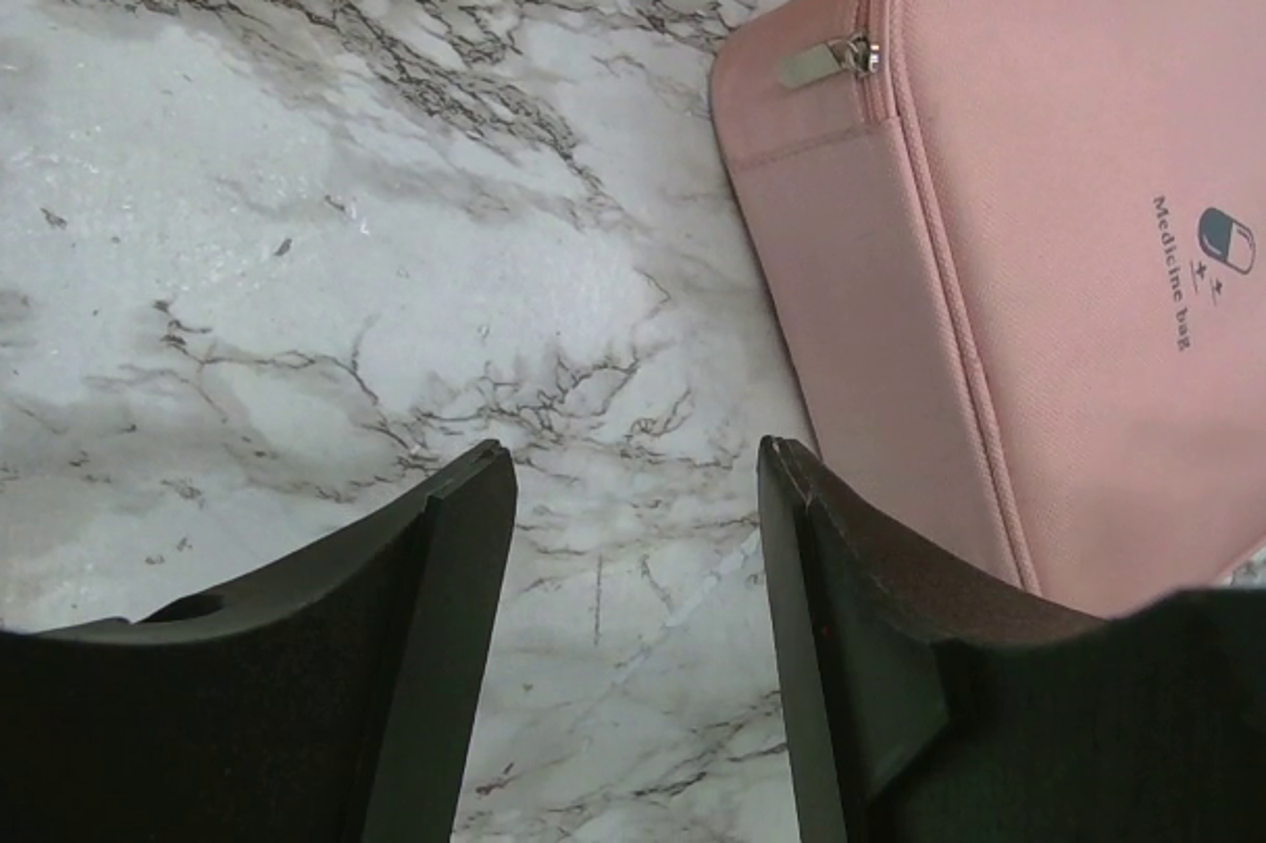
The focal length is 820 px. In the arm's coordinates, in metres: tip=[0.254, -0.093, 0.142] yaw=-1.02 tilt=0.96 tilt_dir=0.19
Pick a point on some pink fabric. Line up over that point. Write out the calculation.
Pink fabric: pixel (1094, 115)
Going straight down, the gripper lands at: (469, 410)
Offset right in the image ≈ 0.167 m
Offset up in the image ≈ 0.091 m
Image right, in the arm's axes = (cos(yaw), sin(yaw)) = (cos(-1.02), sin(-1.02)) = (0.523, -0.852)
Image up, in the arm's axes = (-sin(yaw), cos(yaw)) = (0.852, 0.523)
Move = offset right * image right + offset up * image up = 0.167 * (0.523, -0.852) + 0.091 * (0.852, 0.523) = (0.165, -0.095) m
Goal = tip + move = (0.254, -0.093) + (0.165, -0.095) = (0.419, -0.188) m
Length of the move = sqrt(0.165^2 + (-0.095)^2) = 0.190 m
Lined up already (within 0.02 m)? 0.190 >= 0.02, so no
